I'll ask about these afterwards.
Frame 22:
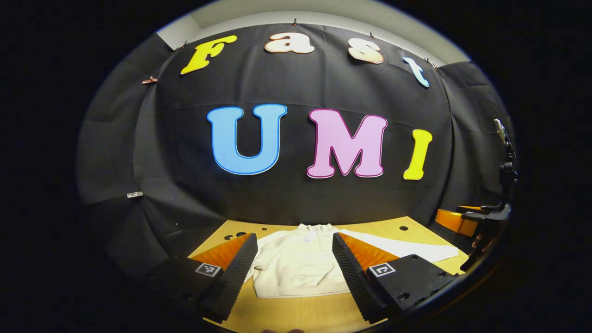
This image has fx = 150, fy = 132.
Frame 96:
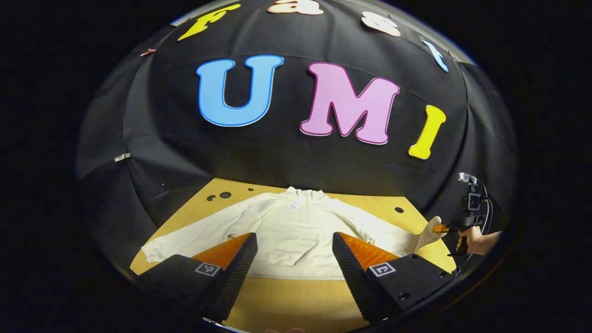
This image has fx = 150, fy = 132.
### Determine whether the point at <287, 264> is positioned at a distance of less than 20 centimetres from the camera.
No

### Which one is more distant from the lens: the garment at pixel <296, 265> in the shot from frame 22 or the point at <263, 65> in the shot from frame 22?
The point at <263, 65> in the shot from frame 22

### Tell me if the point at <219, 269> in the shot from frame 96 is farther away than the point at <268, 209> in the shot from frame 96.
No

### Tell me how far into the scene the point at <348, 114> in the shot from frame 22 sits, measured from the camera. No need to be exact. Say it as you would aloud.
Fifty-four centimetres

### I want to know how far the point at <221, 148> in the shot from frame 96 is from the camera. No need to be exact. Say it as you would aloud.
Fifty-eight centimetres

